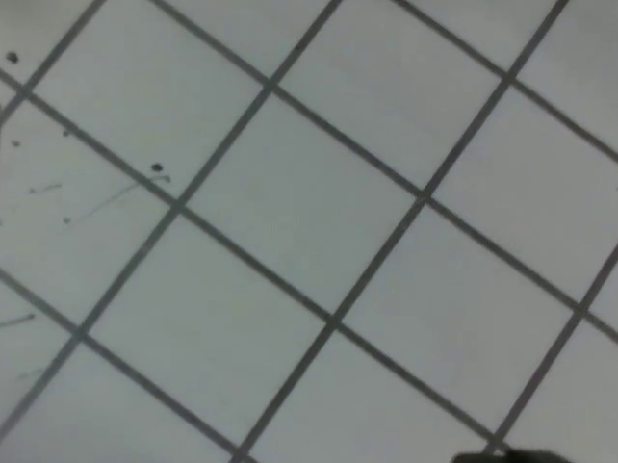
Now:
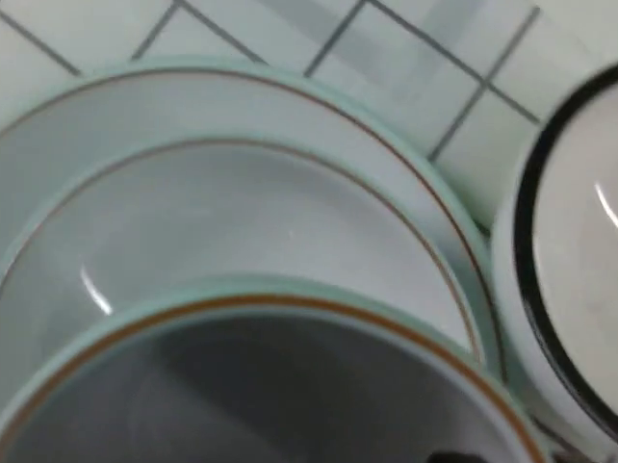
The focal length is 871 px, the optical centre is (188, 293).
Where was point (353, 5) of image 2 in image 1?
out of view
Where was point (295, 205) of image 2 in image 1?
out of view
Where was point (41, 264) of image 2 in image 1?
out of view
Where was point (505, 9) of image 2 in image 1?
out of view
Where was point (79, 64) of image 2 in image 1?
out of view
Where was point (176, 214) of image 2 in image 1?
out of view
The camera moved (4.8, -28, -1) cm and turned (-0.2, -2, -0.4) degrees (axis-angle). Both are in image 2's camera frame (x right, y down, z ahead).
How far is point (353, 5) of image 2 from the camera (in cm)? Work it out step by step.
In image 1: out of view, so can't triangulate
Depth ≈ 28.8 cm
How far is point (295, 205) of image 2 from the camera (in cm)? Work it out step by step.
In image 1: out of view, so can't triangulate
Depth ≈ 26.4 cm
